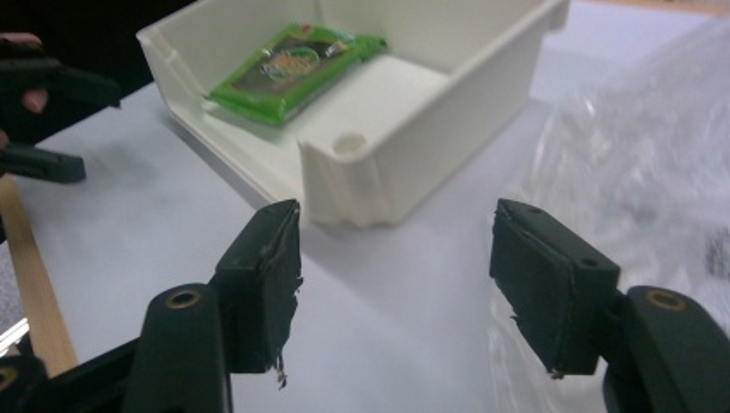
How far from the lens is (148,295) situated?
0.245m

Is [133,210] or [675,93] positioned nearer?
[675,93]

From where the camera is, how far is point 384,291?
21.2cm

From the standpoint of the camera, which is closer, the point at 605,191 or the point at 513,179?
the point at 605,191

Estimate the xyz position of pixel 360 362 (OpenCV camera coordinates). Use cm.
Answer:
(-0.2, 8.0, 19.0)

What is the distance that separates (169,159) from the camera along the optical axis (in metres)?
0.334

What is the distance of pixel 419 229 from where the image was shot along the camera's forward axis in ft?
0.763

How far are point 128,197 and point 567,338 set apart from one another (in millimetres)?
340

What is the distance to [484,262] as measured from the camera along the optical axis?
0.210m

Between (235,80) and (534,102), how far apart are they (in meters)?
0.271

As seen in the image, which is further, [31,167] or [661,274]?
[31,167]

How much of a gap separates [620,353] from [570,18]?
0.377m

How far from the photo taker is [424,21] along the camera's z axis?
318 mm

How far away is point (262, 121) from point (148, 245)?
0.453 ft

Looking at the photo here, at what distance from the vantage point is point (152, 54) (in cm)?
31.7

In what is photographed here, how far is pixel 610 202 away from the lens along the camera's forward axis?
0.699 feet

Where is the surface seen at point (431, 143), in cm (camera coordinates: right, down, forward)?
(3.6, -3.4, 20.4)

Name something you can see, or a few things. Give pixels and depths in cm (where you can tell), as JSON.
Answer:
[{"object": "green snack packet", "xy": [288, 61], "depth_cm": 36.0}, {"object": "white open bin", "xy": [362, 162], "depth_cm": 16.7}, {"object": "crumpled clear plastic bag", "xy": [646, 172]}]
